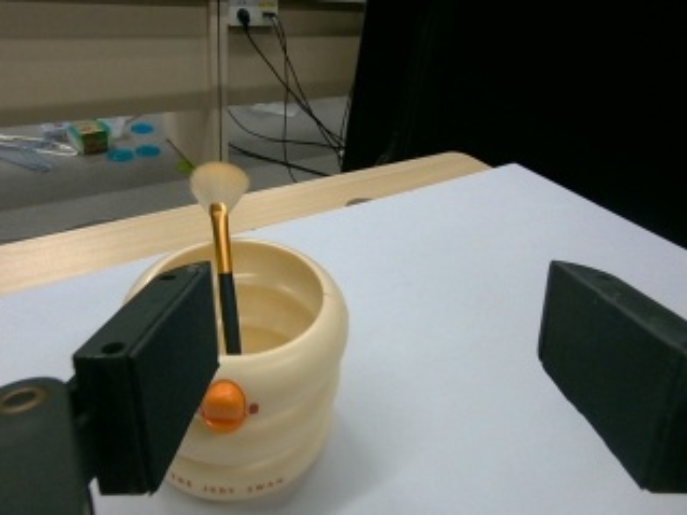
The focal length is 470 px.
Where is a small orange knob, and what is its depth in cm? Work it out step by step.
Location: (225, 406)
Edges: (206, 424), (240, 390)
Span in pixels = √((240 − 206)² + (424 − 390)²) = 48 px
Real span ≈ 1.9 cm
Distance from the camera = focal length × real span ÷ span in pixels = 470 × 1.9 ÷ 48 = 18.6 cm
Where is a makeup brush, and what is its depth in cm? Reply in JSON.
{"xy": [222, 257], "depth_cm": 23.0}
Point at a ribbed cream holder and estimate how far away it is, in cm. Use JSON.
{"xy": [253, 380], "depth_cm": 17.8}
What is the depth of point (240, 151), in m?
2.051
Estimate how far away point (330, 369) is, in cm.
20.8
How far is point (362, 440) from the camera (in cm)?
27.1
